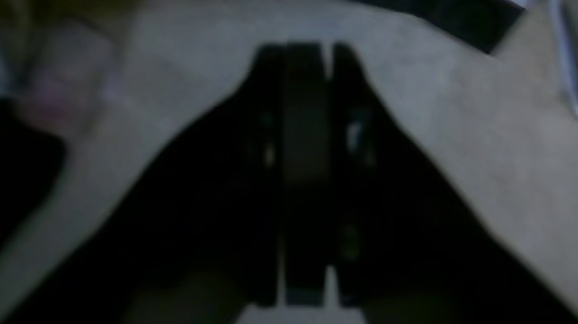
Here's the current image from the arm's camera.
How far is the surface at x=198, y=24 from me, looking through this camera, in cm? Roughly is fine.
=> Relative to the camera, the surface at x=198, y=24 sits at a depth of 74 centimeters.
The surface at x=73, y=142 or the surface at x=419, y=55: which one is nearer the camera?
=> Between the surface at x=419, y=55 and the surface at x=73, y=142, the nearer to the camera turns out to be the surface at x=419, y=55.
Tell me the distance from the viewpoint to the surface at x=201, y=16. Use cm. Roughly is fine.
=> The surface at x=201, y=16 lies at roughly 74 centimeters from the camera.
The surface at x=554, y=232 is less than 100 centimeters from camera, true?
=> yes
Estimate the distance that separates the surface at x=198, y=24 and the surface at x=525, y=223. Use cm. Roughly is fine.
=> The surface at x=525, y=223 lies at a distance from the surface at x=198, y=24 of about 48 centimeters.
